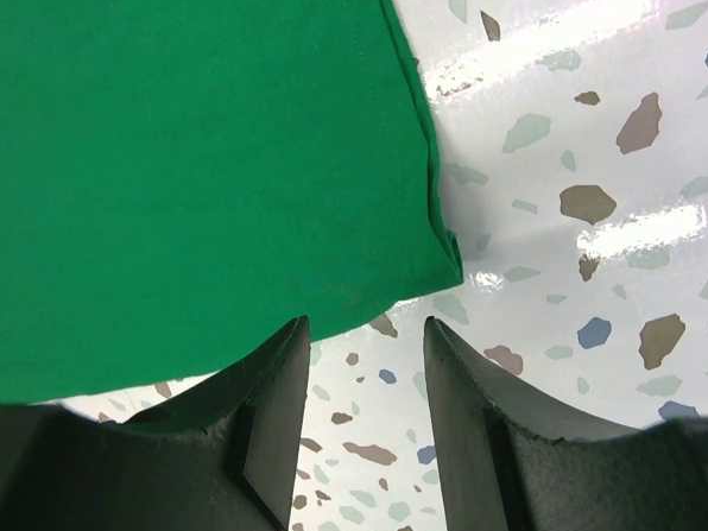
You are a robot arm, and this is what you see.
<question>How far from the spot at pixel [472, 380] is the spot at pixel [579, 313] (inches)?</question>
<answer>5.2in</answer>
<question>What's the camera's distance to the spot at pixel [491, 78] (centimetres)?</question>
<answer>It's about 18.7cm away.</answer>
